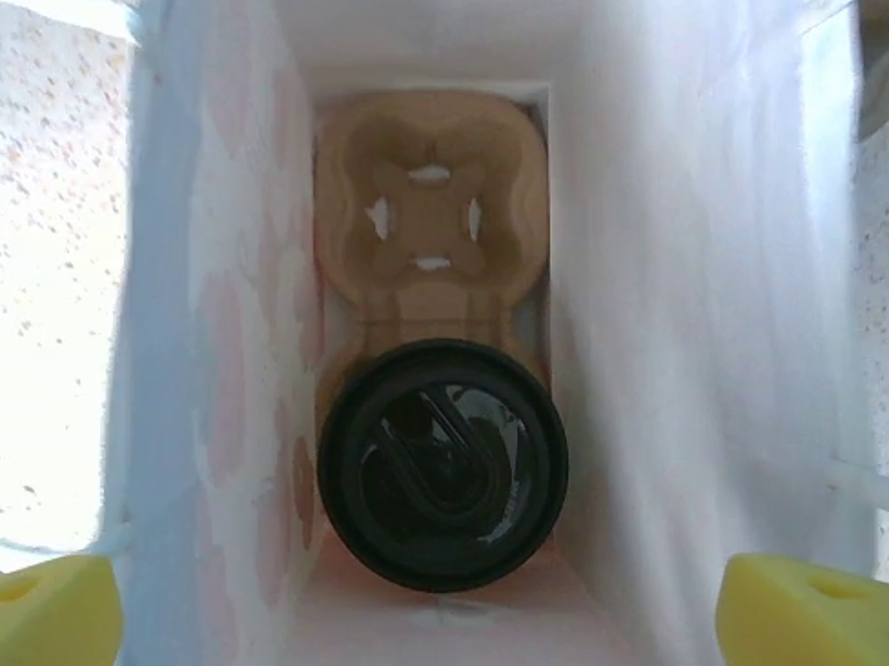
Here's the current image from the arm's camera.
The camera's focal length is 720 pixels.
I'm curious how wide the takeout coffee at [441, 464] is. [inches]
About 3.4 in

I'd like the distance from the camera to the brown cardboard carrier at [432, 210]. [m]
About 0.365 m

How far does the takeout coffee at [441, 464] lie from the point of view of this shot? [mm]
About 244 mm

